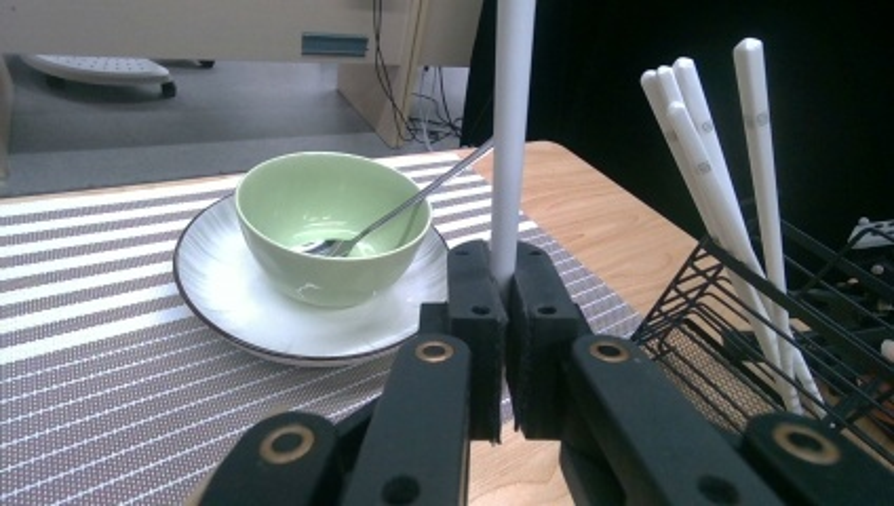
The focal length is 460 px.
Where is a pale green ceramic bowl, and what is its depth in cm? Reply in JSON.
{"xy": [311, 195], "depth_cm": 33.0}
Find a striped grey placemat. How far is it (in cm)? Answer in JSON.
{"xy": [135, 395], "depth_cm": 23.9}
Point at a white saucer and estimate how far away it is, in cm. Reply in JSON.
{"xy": [294, 332], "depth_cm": 28.2}
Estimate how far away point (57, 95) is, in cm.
147.3
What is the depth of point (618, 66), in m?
1.147
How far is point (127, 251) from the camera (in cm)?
31.2
